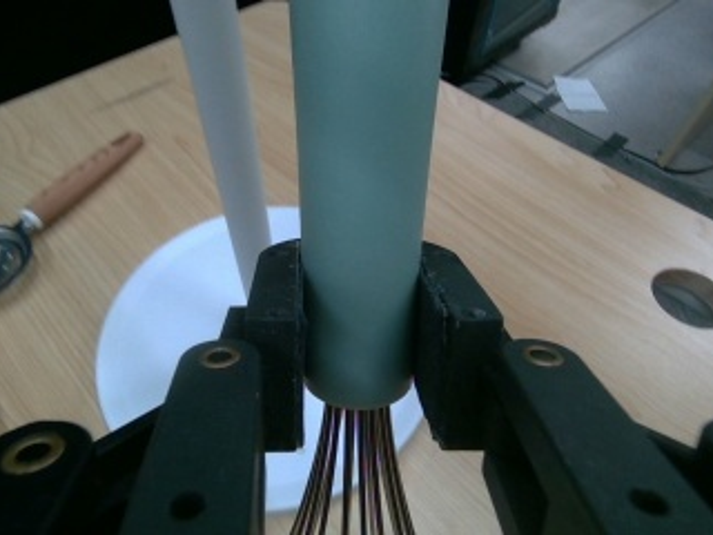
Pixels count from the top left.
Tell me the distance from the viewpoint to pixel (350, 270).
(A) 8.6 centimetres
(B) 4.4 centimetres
(A) 8.6 centimetres

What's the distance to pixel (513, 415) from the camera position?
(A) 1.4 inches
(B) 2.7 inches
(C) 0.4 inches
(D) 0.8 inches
(B) 2.7 inches

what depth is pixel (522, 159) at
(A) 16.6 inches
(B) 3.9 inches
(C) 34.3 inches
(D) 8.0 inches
(A) 16.6 inches

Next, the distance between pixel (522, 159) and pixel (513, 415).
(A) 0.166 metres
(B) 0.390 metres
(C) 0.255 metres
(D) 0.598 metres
(B) 0.390 metres

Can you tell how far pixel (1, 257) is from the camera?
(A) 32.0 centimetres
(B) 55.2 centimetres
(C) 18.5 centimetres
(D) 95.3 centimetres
(A) 32.0 centimetres

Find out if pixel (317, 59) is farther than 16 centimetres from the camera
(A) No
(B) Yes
(A) No

